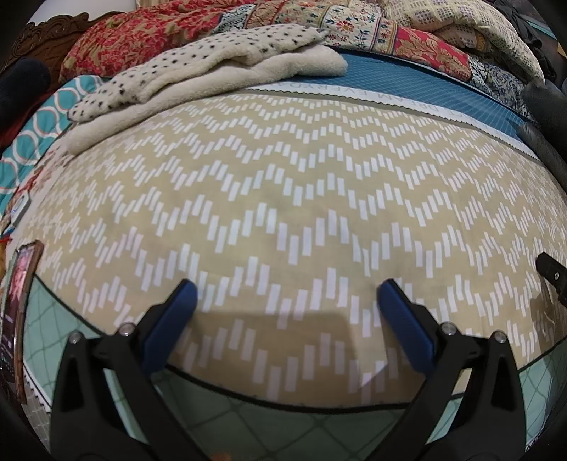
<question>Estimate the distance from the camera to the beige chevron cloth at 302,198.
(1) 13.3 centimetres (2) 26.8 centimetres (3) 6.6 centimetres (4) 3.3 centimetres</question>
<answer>1</answer>
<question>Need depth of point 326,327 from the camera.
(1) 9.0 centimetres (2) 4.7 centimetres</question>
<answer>1</answer>
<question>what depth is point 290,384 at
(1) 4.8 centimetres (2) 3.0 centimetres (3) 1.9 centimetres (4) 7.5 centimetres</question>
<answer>4</answer>
